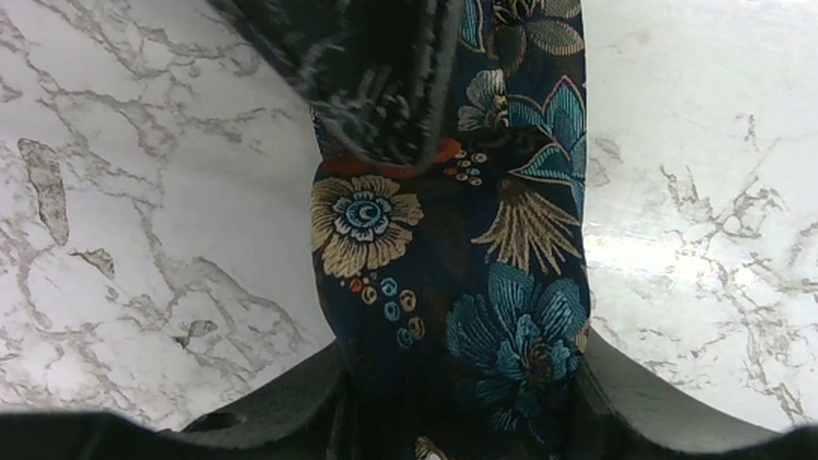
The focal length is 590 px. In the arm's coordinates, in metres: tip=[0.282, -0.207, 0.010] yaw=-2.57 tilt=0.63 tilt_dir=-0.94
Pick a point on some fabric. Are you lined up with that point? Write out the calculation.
Fabric: pixel (454, 292)
Going straight down, the gripper lands at: (471, 308)
Error right in the image ≈ 0.002 m
Error up in the image ≈ 0.023 m
Image right, in the arm's axes = (cos(yaw), sin(yaw)) = (cos(-2.57), sin(-2.57)) = (-0.841, -0.541)
Image up, in the arm's axes = (-sin(yaw), cos(yaw)) = (0.541, -0.841)
Move = error right × image right + error up × image up = 0.002 × (-0.841, -0.541) + 0.023 × (0.541, -0.841) = (0.011, -0.020) m
New position = tip + move = (0.282, -0.207) + (0.011, -0.020) = (0.293, -0.227) m
Distance to move = √(0.011² + (-0.020)²) = 0.023 m
Lined up (within 0.02 m)? 0.023 ≥ 0.02, so no
